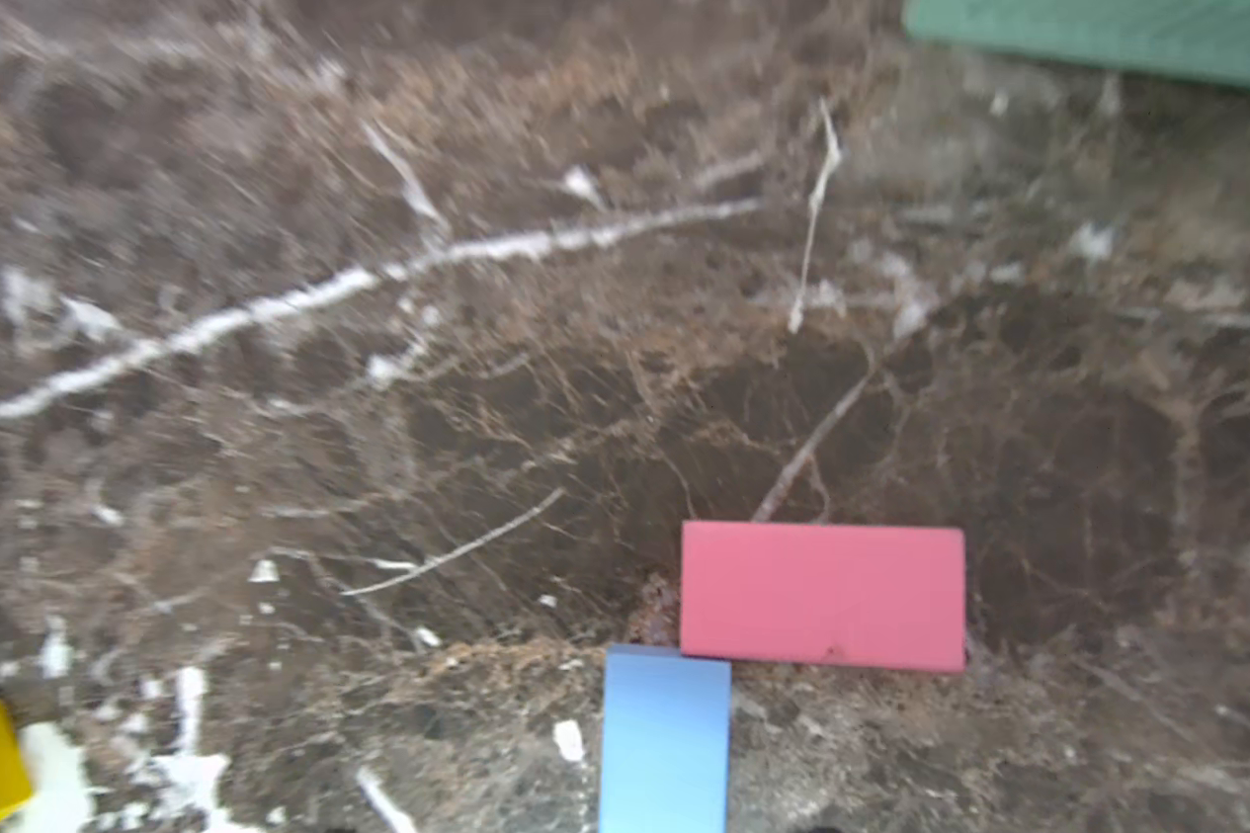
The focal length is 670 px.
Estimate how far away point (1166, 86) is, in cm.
15.7
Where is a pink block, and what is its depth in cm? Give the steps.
Location: (790, 593)
Edges: (681, 591), (964, 600)
Span in pixels = sqrt((964 - 681)**2 + (600 - 591)**2) = 283 px
True span ~ 6.1 cm
Distance = focal length * true span / span in pixels = 670 * 6.1 / 283 = 14.4 cm
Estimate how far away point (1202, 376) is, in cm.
15.2
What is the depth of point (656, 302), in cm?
17.4
